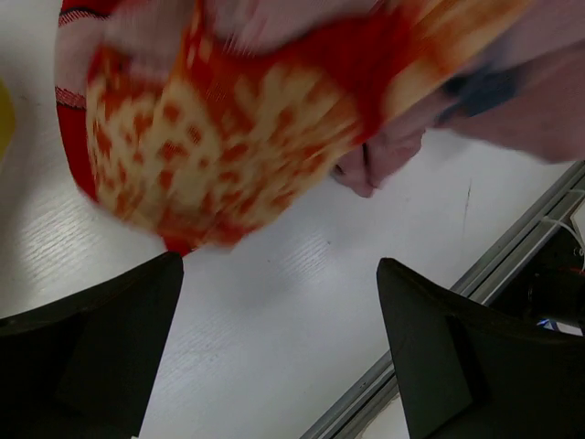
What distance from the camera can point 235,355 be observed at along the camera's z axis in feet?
0.99

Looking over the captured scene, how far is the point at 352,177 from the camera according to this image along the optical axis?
32.3cm

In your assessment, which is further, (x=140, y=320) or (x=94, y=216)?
(x=94, y=216)

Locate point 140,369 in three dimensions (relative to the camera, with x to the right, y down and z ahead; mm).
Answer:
(-48, 46, 112)

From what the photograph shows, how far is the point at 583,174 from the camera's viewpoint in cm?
50.3

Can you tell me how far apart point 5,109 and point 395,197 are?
0.31 meters

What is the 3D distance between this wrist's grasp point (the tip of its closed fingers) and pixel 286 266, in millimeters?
167

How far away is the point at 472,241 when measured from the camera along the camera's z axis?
1.353ft

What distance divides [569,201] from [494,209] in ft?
0.47

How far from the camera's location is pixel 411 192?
369mm

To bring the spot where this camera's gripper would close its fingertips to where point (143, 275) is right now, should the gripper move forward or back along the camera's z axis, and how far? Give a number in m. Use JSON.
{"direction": "back", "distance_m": 0.034}

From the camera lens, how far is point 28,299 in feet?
0.78

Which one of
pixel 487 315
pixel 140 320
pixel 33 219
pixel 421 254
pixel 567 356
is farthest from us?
pixel 421 254

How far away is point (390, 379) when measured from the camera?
37.2 cm

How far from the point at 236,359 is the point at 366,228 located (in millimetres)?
168

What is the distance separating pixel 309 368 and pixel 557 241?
0.37m

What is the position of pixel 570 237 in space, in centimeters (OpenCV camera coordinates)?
(37.1, 1.9, 47.3)

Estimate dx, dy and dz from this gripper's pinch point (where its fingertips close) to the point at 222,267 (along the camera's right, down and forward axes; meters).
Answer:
(-0.051, 0.020, 0.142)

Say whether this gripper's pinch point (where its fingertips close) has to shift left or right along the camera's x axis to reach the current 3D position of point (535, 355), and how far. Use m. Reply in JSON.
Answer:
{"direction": "right", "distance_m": 0.042}

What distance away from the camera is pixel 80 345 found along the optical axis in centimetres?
8.1

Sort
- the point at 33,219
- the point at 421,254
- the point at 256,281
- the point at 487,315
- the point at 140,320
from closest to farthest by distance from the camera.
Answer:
the point at 487,315, the point at 140,320, the point at 33,219, the point at 256,281, the point at 421,254

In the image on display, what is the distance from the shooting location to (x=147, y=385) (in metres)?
0.12

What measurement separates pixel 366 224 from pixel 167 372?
21.5cm

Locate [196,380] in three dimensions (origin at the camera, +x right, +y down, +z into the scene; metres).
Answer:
(-0.077, 0.128, 0.289)

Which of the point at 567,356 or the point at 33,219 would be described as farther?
the point at 33,219

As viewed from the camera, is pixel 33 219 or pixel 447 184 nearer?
pixel 33 219

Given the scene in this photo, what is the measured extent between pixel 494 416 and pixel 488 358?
0.039ft
